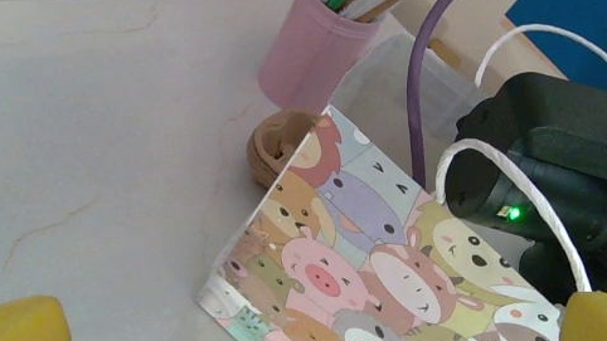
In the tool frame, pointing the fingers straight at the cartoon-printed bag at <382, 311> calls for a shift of 4.3 centimeters right and 15.2 centimeters down.
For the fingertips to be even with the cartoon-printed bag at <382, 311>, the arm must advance 15.3 centimeters.
